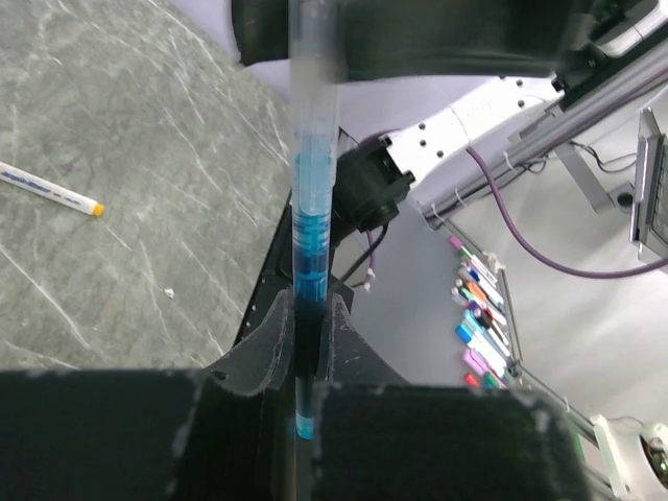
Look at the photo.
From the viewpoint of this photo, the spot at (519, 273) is 1.040 m away.
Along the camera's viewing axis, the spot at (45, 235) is 0.313 m out.
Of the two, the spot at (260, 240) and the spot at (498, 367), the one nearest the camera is the spot at (260, 240).
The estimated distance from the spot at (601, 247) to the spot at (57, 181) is 1.081 m.
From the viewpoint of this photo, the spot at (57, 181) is 0.342 m away.
